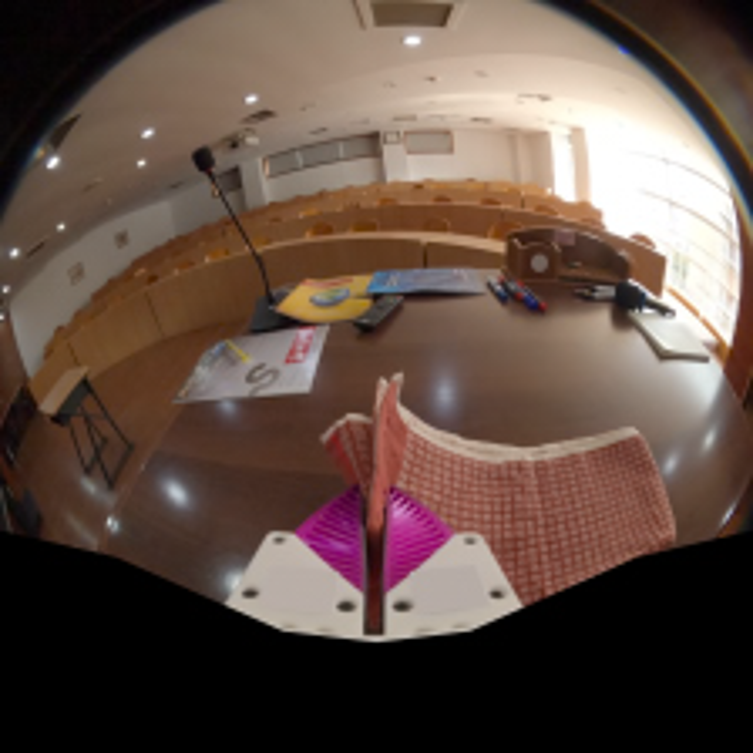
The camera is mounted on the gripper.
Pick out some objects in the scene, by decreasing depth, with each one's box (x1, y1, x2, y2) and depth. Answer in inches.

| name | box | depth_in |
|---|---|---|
| blue booklet | [366, 269, 484, 292] | 29.2 |
| brown wooden desk organizer | [508, 229, 632, 286] | 26.3 |
| yellow folder | [276, 276, 373, 323] | 25.4 |
| black gooseneck microphone | [192, 148, 296, 333] | 24.5 |
| black remote control | [353, 296, 403, 333] | 23.6 |
| white printed paper | [175, 326, 329, 403] | 19.5 |

